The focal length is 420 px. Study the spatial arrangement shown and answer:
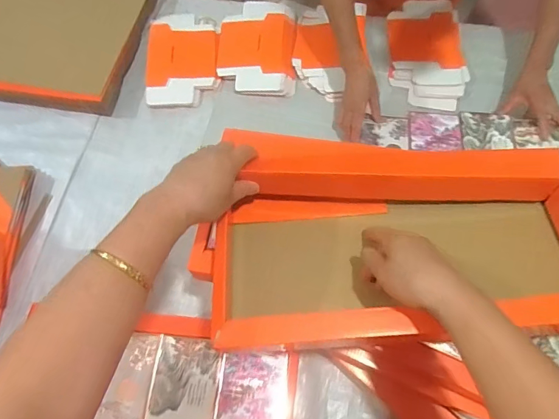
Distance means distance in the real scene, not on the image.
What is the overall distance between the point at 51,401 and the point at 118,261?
111 millimetres

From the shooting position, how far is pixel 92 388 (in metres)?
0.331

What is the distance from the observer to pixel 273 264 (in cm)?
51.6

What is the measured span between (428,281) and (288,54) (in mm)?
646

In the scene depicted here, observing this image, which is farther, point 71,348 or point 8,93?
point 8,93

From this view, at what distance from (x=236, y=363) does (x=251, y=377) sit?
2.9 cm

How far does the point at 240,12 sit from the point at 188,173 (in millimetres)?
648

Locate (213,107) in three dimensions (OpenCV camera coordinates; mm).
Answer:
(-137, -210, 870)

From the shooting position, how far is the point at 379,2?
1007 mm

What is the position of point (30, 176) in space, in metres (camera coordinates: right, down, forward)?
(-0.467, -0.062, 0.794)

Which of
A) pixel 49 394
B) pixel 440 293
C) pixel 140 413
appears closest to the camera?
pixel 49 394

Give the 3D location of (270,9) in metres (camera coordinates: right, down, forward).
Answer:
(-0.020, -0.444, 0.926)

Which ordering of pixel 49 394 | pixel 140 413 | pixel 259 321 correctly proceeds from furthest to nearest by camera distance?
pixel 140 413
pixel 259 321
pixel 49 394

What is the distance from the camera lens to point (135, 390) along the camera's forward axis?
621 mm

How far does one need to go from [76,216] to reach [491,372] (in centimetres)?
71.7

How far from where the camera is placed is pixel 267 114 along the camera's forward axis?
2.872 feet

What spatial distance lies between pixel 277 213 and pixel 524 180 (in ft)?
0.991

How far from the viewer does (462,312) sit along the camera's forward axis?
0.350 m

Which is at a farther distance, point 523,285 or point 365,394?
point 365,394

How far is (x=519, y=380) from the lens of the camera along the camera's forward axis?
314 millimetres

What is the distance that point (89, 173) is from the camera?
820 mm

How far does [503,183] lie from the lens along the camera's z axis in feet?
1.674
